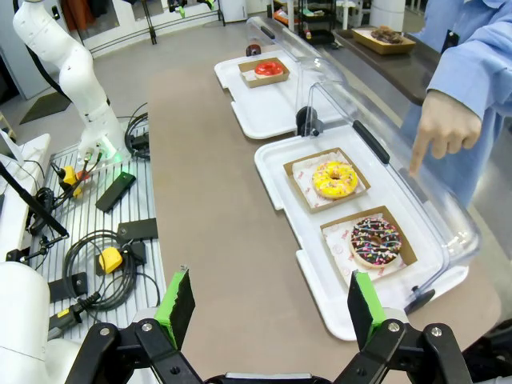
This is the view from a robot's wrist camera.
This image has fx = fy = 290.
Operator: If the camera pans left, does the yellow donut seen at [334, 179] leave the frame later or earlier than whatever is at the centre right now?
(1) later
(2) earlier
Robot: (2) earlier
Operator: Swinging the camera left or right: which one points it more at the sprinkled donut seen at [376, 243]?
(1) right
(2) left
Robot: (1) right
